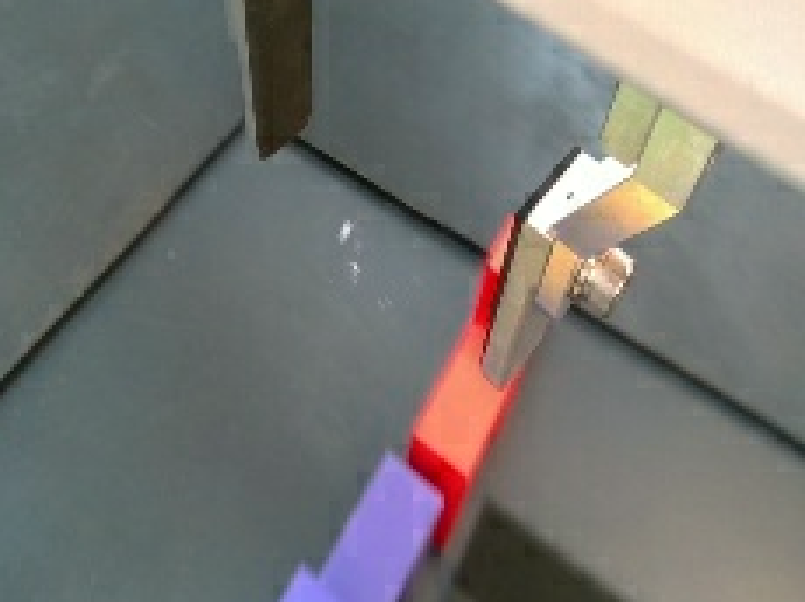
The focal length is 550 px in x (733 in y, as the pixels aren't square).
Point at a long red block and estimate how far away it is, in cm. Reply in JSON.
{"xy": [453, 435], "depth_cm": 25.7}
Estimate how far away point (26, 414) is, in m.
0.333
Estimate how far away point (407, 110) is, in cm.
41.0
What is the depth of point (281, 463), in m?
0.323
